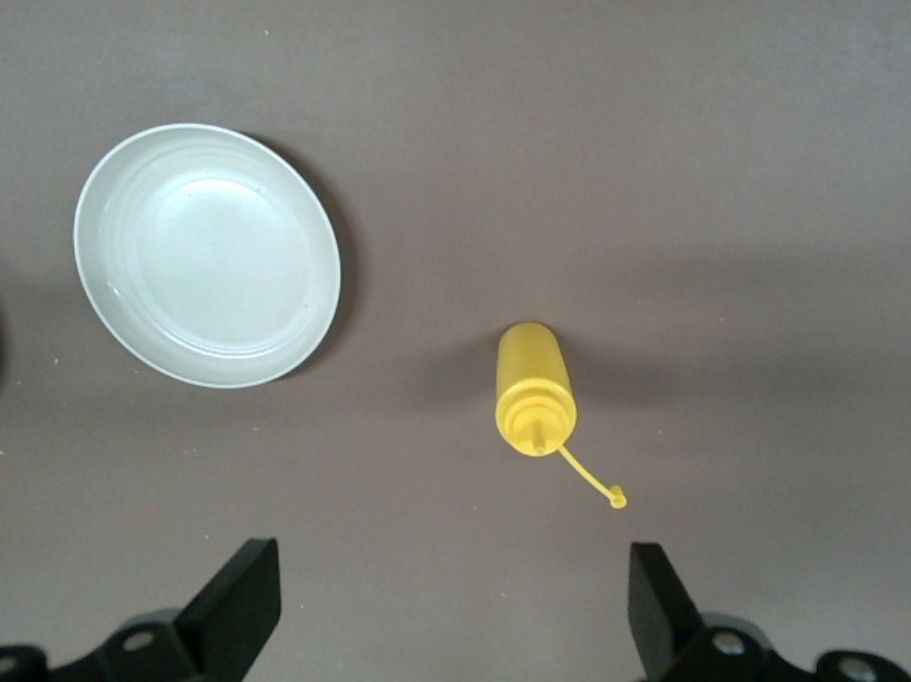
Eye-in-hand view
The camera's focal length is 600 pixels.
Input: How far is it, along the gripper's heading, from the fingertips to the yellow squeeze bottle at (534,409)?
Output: 18 cm in the pointing direction.
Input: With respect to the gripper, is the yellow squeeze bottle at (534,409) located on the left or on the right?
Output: Confirmed: right.
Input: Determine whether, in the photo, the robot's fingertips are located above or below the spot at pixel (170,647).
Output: In the photo, the robot's fingertips are above the spot at pixel (170,647).
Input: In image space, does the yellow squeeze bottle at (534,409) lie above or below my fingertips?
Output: The yellow squeeze bottle at (534,409) appears above the fingertips in the photo.
